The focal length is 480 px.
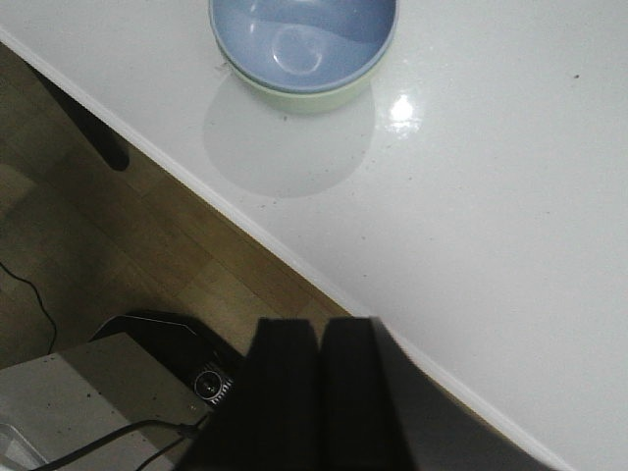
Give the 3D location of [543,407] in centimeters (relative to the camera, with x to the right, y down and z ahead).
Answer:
(15.3, 12.1, 32.1)

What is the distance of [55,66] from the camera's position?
0.424 m

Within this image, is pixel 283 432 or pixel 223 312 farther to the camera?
pixel 223 312

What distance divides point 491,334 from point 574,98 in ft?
0.684

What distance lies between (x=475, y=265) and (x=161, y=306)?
930 millimetres

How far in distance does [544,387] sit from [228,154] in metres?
0.284

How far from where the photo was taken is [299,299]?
1133mm

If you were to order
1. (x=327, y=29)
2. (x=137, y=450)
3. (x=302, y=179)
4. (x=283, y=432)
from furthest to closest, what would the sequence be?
(x=137, y=450) > (x=327, y=29) > (x=302, y=179) > (x=283, y=432)

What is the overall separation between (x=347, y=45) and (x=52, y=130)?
1161 millimetres

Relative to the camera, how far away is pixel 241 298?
3.737 ft

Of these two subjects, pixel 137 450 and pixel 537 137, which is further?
pixel 137 450

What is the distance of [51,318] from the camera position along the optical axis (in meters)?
1.138

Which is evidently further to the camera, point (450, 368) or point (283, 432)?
point (450, 368)

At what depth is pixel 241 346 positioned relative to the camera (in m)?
1.101

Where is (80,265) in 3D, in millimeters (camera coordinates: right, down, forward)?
(-556, 100, 1179)

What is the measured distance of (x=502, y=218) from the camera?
0.365 metres

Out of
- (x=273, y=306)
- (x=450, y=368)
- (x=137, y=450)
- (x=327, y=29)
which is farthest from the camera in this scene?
(x=273, y=306)

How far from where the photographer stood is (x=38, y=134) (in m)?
1.299

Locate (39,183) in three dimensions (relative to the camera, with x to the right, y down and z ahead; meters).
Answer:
(-0.697, -0.103, 1.253)

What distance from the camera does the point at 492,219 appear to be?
365 mm

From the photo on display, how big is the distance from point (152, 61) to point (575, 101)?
0.356 meters

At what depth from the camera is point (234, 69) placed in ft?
1.150

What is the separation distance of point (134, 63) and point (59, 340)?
913mm
